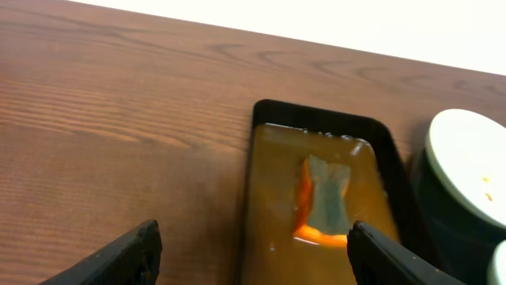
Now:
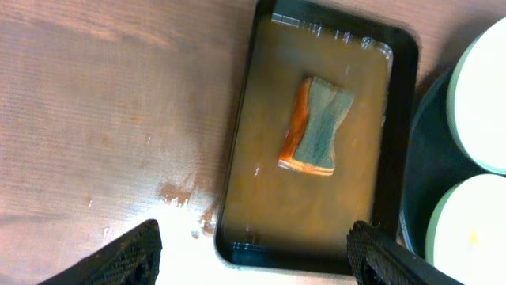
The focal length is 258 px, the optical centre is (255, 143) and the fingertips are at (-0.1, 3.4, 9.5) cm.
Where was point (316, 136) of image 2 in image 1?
[325, 203]
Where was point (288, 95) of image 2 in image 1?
[290, 175]
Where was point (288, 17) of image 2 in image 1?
[277, 124]
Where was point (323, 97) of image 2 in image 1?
[323, 168]
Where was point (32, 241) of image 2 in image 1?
out of view
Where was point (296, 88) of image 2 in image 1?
[295, 170]
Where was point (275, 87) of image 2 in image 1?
[277, 170]
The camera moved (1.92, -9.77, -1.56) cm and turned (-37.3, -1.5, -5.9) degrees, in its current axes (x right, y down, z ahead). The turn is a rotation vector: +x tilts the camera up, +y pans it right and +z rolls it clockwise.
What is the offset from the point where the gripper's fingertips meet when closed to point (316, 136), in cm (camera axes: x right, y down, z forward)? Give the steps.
In image 1: (325, 203)
Lens distortion: small
Corrected for the turn = (325, 203) rotated by (37.3, 1.5, 5.9) degrees = (339, 35)
Disparity in y = 35 − 136 = -101 px
Pixels from centre = 35 − 143 = -108 px
Depth = (focal length × move down − pixels from centre × move ahead) ÷ disparity = (258 × (-9.77) − (-108) × (-1.56)) ÷ (-101) = (-2520.66 − 168.48) ÷ (-101) = -2689.14 ÷ (-101) = 26.6 cm
Right of the camera = (x − centre x) × depth ÷ focal length = (316 − 255) × 26.6 ÷ 258 = 6.3 cm
Down from the camera = (y − centre y) × depth ÷ focal length = (136 − 143) × 26.6 ÷ 258 = -0.7 cm
Offset = (right, down, depth) − fingertips = (6.3, -0.7, 26.6) − (-0.1, 3.4, 9.5) = (6.4, -4.1, 17.1) cm
Between the fingers? no
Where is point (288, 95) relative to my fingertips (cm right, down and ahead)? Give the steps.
In image 1: (290, 175)
Lens distortion: small
Corrected for the turn = (290, 175) rotated by (37.3, 1.5, 5.9) degrees = (308, -2)
Disparity in y = -2 − 95 = -97 px
Pixels from centre = -2 − 143 = -145 px
Depth = (focal length × move down − pixels from centre × move ahead) ÷ disparity = (258 × (-9.77) − (-145) × (-1.56)) ÷ (-97) = (-2520.66 − 226.2) ÷ (-97) = -2746.86 ÷ (-97) = 28.3 cm
Right of the camera = (x − centre x) × depth ÷ focal length = (288 − 255) × 28.3 ÷ 258 = 3.6 cm
Down from the camera = (y − centre y) × depth ÷ focal length = (95 − 143) × 28.3 ÷ 258 = -5.3 cm
Offset = (right, down, depth) − fingertips = (3.6, -5.3, 28.3) − (-0.1, 3.4, 9.5) = (3.7, -8.7, 18.8) cm
Between the fingers? no
